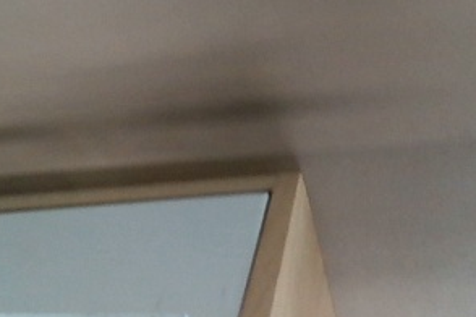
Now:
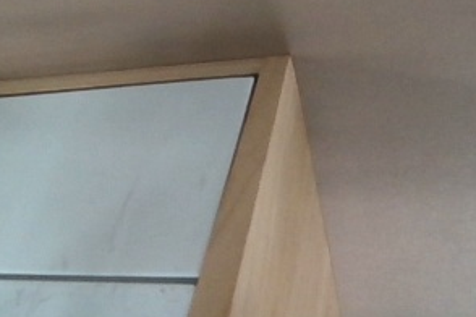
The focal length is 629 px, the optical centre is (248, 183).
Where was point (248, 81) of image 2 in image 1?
[263, 197]
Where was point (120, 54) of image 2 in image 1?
[148, 170]
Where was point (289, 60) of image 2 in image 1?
[299, 177]
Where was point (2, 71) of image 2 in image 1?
[41, 185]
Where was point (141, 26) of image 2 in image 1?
[167, 147]
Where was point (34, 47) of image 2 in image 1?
[71, 165]
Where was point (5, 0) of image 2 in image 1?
[47, 126]
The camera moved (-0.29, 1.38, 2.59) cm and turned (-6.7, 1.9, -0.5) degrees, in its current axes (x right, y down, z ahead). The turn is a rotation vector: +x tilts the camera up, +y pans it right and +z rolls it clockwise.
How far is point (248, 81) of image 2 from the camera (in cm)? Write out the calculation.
In image 1: (263, 197)
Lens distortion: small
With the camera's turn undone = (263, 197) rotated by (6.7, -1.9, 0.5) degrees = (242, 123)
Shift in y = 123 - 81 = 42 px
Pixels from centre = 123 - 183 = -60 px
Depth = (focal length * move down - pixels from centre * move ahead) / shift = (629 * 1.38 - (-60) * 2.59) / 42 = (868.02 - (-155.4)) / 42 = 1023.42 / 42 = 24.4 cm
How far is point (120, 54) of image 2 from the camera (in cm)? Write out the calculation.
In image 1: (148, 170)
Lens distortion: small
With the camera's turn undone = (148, 170) rotated by (6.7, -1.9, 0.5) degrees = (126, 95)
Shift in y = 95 - 54 = 41 px
Pixels from centre = 95 - 183 = -88 px
Depth = (focal length * move down - pixels from centre * move ahead) / shift = (629 * 1.38 - (-88) * 2.59) / 41 = (868.02 - (-227.92)) / 41 = 1095.94 / 41 = 26.7 cm
